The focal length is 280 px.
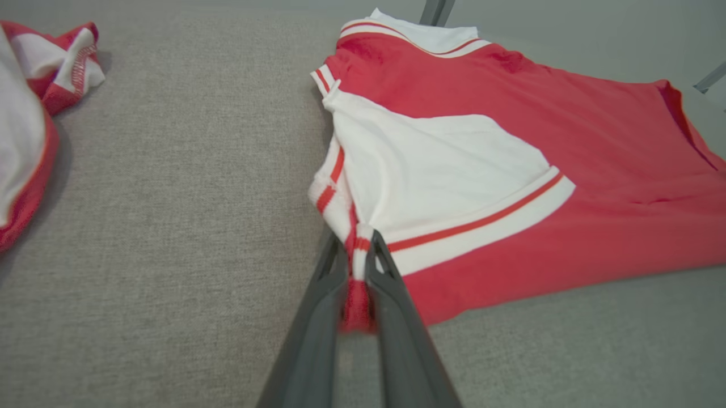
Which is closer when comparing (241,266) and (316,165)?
(241,266)

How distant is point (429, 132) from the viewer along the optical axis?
0.596ft

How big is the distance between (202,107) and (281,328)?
146mm

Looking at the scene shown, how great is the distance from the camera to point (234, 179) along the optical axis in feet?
0.507

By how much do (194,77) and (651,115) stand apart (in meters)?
0.434

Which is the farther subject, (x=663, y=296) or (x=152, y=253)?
(x=663, y=296)

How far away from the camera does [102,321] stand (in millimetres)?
111

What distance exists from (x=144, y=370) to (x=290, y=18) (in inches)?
12.13

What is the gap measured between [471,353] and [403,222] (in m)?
0.071

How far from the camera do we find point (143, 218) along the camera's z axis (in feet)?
0.444

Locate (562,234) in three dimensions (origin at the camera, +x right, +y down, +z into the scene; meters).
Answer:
(0.116, 0.022, 0.159)

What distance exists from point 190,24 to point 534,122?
30.6 cm

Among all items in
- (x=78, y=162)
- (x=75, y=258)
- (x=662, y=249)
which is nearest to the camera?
(x=75, y=258)

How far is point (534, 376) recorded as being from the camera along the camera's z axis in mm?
134

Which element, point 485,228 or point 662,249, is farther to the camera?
point 662,249

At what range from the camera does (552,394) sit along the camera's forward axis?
0.131m

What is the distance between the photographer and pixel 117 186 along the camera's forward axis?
14.2 cm

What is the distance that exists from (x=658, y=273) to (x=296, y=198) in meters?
0.241

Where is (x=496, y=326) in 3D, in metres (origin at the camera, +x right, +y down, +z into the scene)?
(0.069, 0.066, 0.142)

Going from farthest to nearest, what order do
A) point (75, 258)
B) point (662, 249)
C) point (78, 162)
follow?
point (662, 249), point (78, 162), point (75, 258)

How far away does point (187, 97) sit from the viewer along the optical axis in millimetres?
184

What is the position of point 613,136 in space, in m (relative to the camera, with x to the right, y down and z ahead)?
(0.222, -0.052, 0.238)

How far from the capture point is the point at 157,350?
0.110 metres
